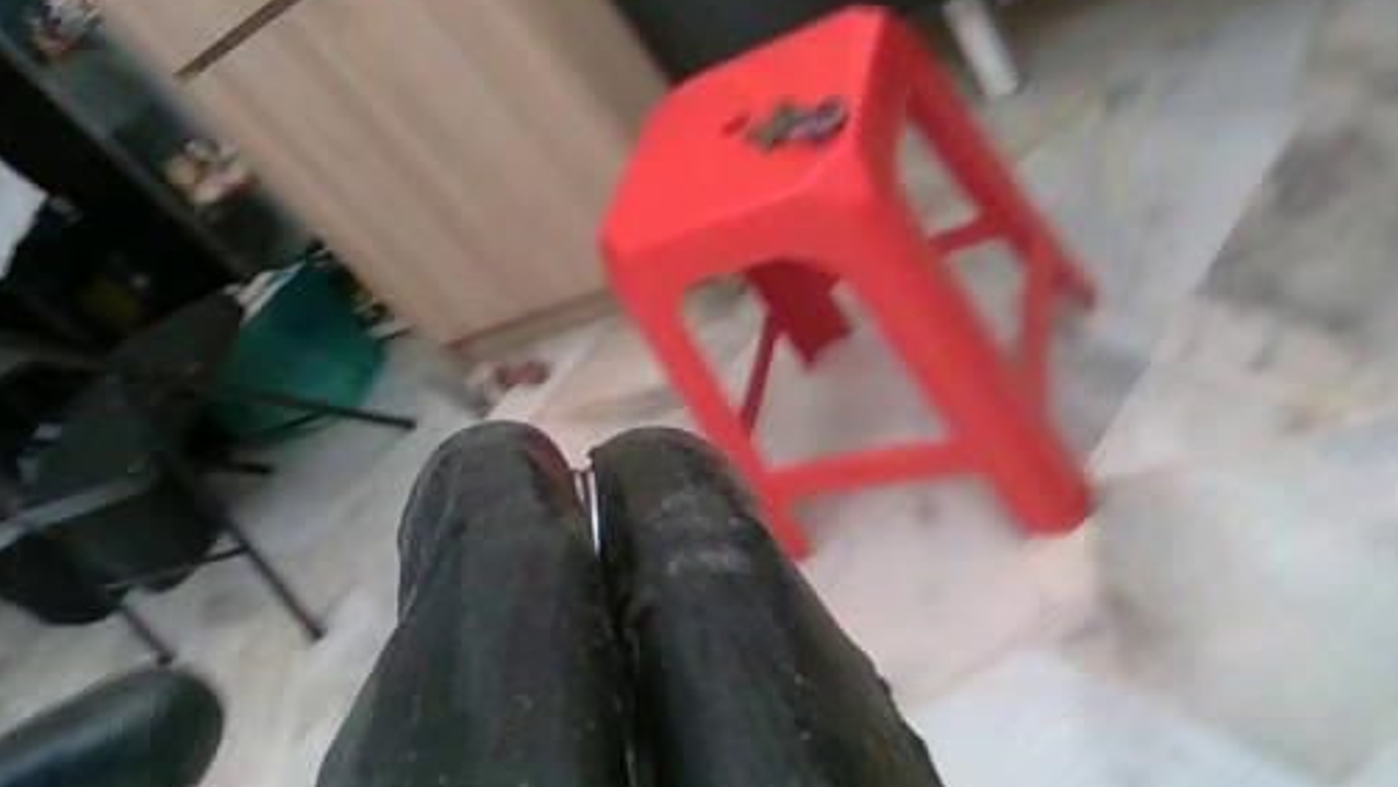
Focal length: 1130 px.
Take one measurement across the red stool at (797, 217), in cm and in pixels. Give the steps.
True size: about 45.3 cm
Opposite edges: (698, 77), (979, 471)
Apparent size = sqrt((979 - 698)^2 + (471 - 77)^2) = 484 px
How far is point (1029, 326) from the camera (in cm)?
105.4
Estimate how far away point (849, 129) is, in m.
0.88
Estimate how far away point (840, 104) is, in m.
0.90
